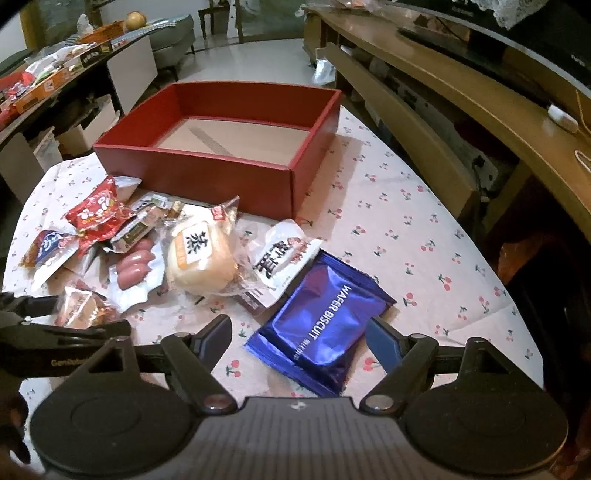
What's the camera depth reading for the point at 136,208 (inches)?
approx. 11 inches
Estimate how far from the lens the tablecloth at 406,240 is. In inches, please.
approx. 10 inches
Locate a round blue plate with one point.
not visible
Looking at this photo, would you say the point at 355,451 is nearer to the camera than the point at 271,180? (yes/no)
yes
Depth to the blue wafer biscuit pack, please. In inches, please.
approx. 8 inches
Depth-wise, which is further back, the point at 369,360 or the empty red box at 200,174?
the empty red box at 200,174
